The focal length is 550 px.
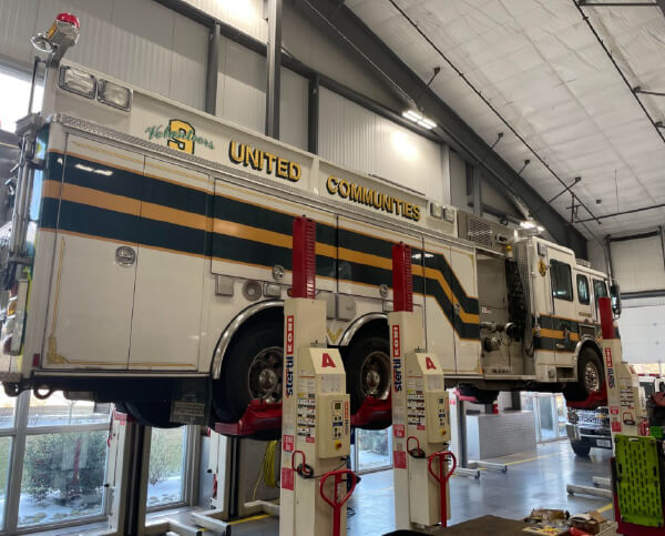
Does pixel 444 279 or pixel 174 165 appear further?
pixel 444 279

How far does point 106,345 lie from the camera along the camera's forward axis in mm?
3539

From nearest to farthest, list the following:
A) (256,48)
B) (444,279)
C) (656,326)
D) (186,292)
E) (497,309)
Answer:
(186,292) → (444,279) → (497,309) → (256,48) → (656,326)

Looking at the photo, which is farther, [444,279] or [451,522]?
[451,522]

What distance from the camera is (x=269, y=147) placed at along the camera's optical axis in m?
4.84

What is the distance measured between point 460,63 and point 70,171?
35.9 ft

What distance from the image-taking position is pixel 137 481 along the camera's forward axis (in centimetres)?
664

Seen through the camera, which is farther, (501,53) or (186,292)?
(501,53)

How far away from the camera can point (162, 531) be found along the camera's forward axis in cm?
707

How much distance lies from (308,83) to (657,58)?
7466 millimetres

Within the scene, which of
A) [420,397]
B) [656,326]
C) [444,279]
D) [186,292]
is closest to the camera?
[186,292]

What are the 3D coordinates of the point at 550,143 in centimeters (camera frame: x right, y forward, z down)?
(599, 1527, -342)

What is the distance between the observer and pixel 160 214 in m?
3.86

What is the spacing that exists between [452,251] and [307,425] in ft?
11.0

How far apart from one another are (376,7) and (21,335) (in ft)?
33.7

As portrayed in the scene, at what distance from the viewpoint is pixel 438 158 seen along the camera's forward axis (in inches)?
577

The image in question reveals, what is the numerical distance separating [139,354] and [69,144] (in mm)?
1417

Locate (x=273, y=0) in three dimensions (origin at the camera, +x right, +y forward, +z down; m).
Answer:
(-1.02, 9.55, -4.60)

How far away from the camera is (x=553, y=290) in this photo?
820 cm

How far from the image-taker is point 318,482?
12.7ft

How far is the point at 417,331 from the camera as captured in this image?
5.17 m

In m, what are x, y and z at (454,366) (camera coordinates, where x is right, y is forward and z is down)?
(1.38, 6.25, 1.11)

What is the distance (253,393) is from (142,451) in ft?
10.0
